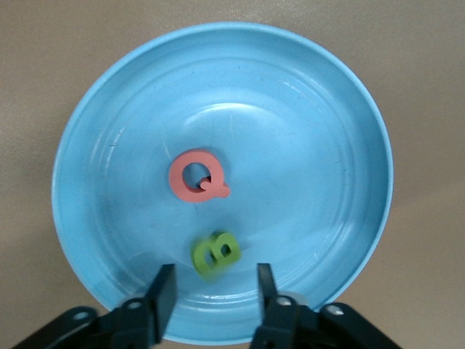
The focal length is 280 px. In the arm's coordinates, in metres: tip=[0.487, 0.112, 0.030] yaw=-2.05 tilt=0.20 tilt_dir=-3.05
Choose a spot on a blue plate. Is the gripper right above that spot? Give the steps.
Blue plate: at (312, 145)
Spot straight below the gripper: (213, 258)
Gap right in the picture ≈ 0.066 m
Gap up in the picture ≈ 0.070 m
Picture right, in the arm's axes = (cos(yaw), sin(yaw)) = (cos(-2.05), sin(-2.05)) = (-0.461, -0.887)
Picture up, in the arm's axes = (-sin(yaw), cos(yaw)) = (0.887, -0.461)
Move = gap right × picture right + gap up × picture up = 0.066 × (-0.461, -0.887) + 0.070 × (0.887, -0.461) = (0.032, -0.091) m
Target = tip + move = (0.487, 0.112) + (0.032, -0.091) = (0.519, 0.021) m
Length of the move = √(0.032² + (-0.091)²) = 0.096 m
Lined up (within 0.02 m)? 0.096 ≥ 0.02, so no
